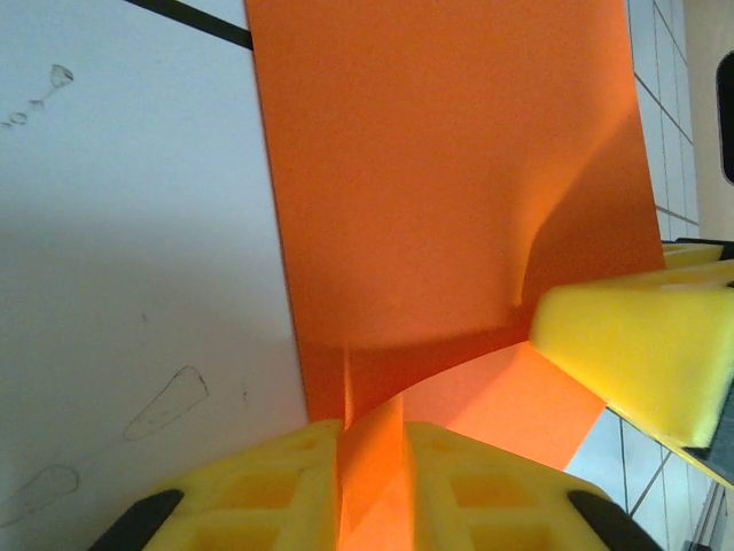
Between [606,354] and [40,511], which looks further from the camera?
[606,354]

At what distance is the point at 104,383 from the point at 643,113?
0.423m

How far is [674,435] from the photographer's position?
0.090m

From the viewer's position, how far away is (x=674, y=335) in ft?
0.296

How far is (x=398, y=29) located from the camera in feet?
0.371

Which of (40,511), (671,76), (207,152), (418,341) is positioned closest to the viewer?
(40,511)

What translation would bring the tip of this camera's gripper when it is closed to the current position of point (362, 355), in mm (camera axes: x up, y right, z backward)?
(16, -2, -11)

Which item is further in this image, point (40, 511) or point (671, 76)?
point (671, 76)

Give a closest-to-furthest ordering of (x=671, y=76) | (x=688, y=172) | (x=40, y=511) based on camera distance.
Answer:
1. (x=40, y=511)
2. (x=671, y=76)
3. (x=688, y=172)

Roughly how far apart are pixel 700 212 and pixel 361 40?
641 millimetres

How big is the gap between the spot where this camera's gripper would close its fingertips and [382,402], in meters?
0.014

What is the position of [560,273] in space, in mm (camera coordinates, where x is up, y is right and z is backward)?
(1, 54, -126)

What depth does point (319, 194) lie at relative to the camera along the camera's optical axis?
0.102 meters

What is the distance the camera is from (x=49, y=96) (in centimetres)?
6.7

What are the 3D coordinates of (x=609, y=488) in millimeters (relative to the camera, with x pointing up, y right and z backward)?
(-115, 134, -247)

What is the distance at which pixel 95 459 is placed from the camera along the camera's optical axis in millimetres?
69

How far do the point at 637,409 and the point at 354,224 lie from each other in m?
0.073

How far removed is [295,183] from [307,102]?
0.062 feet

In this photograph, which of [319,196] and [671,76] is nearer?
[319,196]

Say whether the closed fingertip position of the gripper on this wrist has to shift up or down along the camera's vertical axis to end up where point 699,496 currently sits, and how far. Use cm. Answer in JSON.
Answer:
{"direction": "down", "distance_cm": 18.2}

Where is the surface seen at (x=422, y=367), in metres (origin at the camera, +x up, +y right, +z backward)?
(-0.022, 0.014, -0.113)

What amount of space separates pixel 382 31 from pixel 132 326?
0.291 ft

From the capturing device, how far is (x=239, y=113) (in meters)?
0.091

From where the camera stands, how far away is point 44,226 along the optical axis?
6.6 cm

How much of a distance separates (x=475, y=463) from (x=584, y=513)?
1.7 cm

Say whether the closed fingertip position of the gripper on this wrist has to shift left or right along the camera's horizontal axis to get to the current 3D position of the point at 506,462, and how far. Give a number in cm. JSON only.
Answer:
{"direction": "right", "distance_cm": 2.1}

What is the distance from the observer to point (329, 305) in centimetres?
10.1
